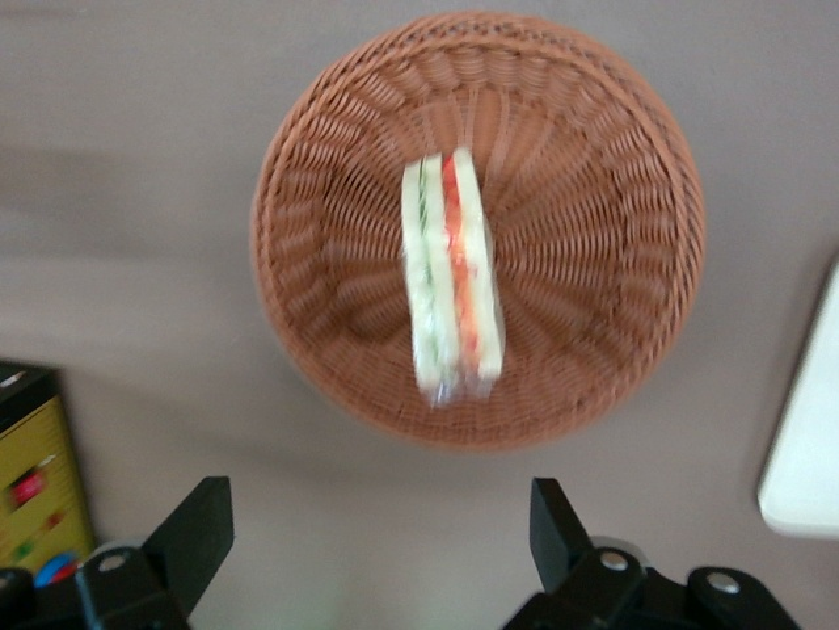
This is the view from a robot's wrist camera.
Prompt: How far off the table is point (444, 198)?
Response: Measured up from the table, point (444, 198) is at 0.057 m.

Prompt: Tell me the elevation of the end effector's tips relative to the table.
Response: To bring its tips level with the table, the hand must descend 0.249 m.

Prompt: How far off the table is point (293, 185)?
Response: Measured up from the table, point (293, 185) is at 0.041 m.

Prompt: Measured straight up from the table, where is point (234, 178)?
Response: Point (234, 178) is 0.000 m above the table.

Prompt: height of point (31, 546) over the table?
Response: Measured up from the table, point (31, 546) is at 0.074 m.

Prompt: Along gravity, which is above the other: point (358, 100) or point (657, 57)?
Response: Of point (358, 100) and point (657, 57), point (358, 100) is higher.

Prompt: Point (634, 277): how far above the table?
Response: Measured up from the table, point (634, 277) is at 0.023 m.

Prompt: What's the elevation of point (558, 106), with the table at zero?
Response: Relative to the table, the height of point (558, 106) is 0.019 m.

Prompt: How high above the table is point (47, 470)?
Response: Measured up from the table, point (47, 470) is at 0.042 m.

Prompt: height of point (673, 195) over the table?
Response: Point (673, 195) is 0.052 m above the table.

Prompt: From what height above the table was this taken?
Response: The camera is 0.377 m above the table.

